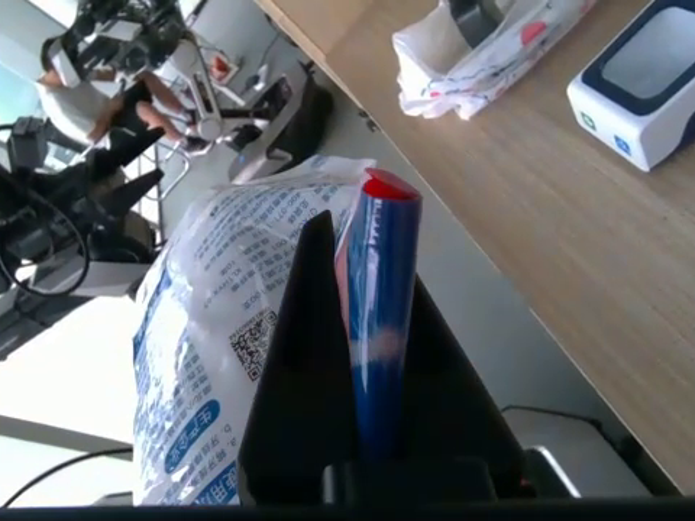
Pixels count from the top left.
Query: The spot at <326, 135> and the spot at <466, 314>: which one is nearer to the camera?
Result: spot at <466, 314>
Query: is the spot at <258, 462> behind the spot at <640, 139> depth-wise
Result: no
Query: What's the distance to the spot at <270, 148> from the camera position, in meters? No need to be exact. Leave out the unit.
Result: 2.0
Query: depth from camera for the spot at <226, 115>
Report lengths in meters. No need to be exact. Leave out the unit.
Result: 2.2
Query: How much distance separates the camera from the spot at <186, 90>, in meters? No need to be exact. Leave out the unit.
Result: 2.0
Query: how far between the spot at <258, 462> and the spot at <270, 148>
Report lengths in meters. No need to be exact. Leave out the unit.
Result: 2.1
